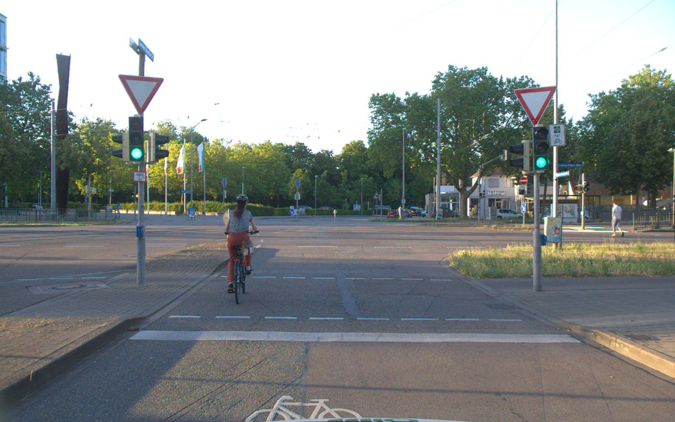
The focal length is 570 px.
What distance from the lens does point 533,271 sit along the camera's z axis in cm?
1385

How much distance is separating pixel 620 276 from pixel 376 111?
2123 inches

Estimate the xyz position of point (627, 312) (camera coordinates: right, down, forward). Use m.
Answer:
(4.32, 1.51, 8.63)

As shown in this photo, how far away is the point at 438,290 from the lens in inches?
443

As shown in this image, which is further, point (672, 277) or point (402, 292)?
point (672, 277)

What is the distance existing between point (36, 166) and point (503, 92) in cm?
5454

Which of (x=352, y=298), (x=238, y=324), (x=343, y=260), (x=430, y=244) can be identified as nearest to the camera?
(x=238, y=324)

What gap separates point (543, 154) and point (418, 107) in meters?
15.0

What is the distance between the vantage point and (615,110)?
63.1m

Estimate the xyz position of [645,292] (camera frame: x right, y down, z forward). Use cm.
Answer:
(563, 150, 1054)

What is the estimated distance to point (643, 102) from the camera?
57.2m

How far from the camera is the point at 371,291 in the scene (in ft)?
36.2

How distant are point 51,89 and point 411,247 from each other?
62414 mm

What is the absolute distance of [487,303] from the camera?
10.00 meters

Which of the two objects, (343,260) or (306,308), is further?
(343,260)

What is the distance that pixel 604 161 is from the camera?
5849cm

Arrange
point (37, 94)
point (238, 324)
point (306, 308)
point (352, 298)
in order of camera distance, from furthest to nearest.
point (37, 94), point (352, 298), point (306, 308), point (238, 324)

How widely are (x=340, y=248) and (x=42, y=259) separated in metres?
9.86

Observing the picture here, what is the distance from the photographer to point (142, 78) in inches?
434

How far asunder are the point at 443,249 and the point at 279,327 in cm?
1421

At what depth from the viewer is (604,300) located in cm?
983

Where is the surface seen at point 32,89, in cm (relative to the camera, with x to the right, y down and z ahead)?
(-3822, -1385, 6992)

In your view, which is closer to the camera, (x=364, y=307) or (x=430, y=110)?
(x=364, y=307)
